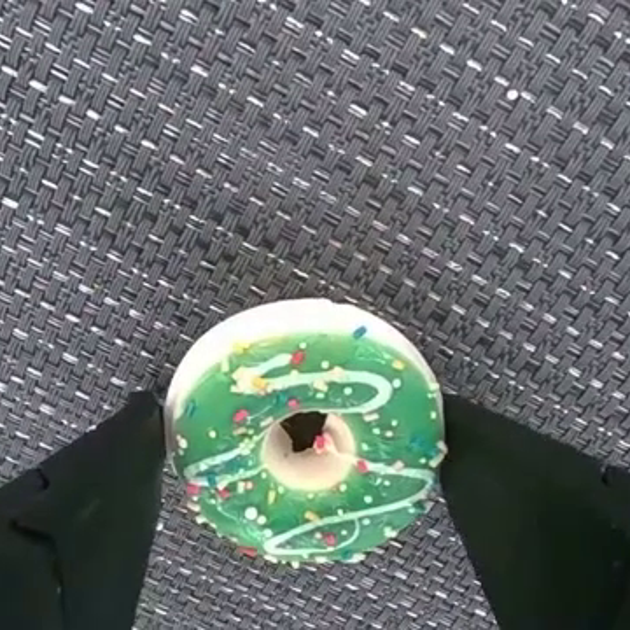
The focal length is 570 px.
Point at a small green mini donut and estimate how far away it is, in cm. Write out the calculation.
Pixel: (303, 401)
Opposite edges: (171, 446), (441, 419)
Span in pixels = sqrt((441 - 171)^2 + (446 - 419)^2) = 271 px
Physical span ≈ 4.3 cm
Distance = focal length * physical span / span in pixels = 570 * 4.3 / 271 = 9.0 cm
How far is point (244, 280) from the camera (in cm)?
10.3
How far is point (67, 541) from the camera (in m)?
0.061
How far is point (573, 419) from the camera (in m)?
0.108
